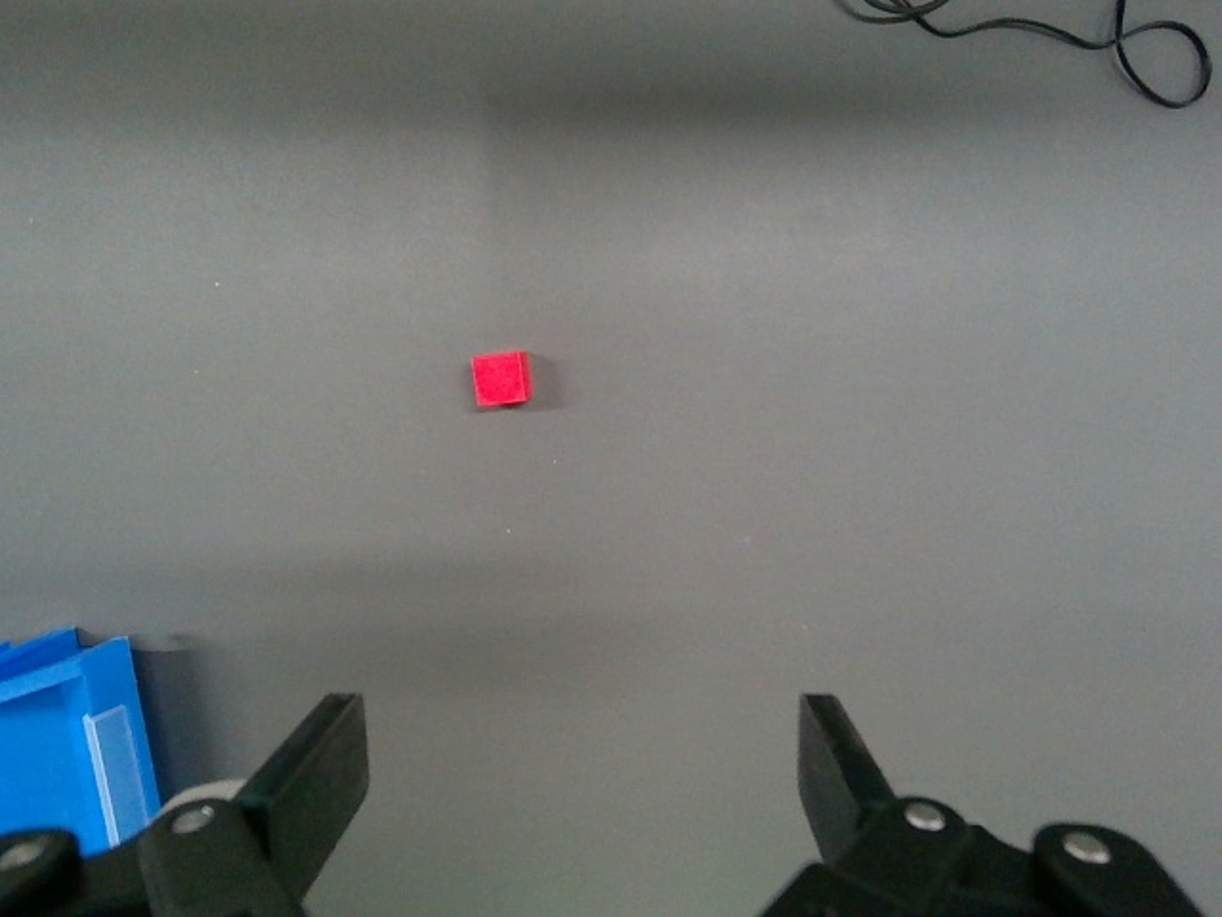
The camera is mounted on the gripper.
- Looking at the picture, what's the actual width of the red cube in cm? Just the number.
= 4.3
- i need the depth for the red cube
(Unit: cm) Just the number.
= 56.3
